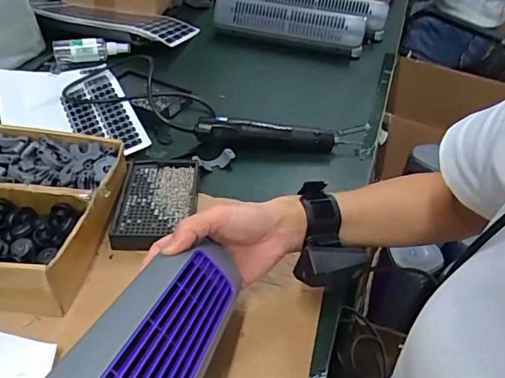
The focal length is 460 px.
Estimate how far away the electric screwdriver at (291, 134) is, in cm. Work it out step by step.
Opposite edges: (195, 134), (360, 143)
True size across the view ≈ 23.7 cm
Size in pixels = sqrt((360 - 195)^2 + (143 - 134)^2) = 165 px
Depth = focal length * true size / size in pixels = 460 * 23.7 / 165 = 66.1 cm
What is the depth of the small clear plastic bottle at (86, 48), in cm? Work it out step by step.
Opposite edges: (52, 53), (130, 46)
True size across the view ≈ 14.3 cm
Size in pixels = sqrt((130 - 52)^2 + (53 - 46)^2) = 78 px
Depth = focal length * true size / size in pixels = 460 * 14.3 / 78 = 84.3 cm
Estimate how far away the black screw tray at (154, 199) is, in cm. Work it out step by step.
Opposite edges: (116, 205), (197, 205)
True size across the view ≈ 9.9 cm
Size in pixels = 197 - 116 = 81 px
Depth = focal length * true size / size in pixels = 460 * 9.9 / 81 = 56.2 cm
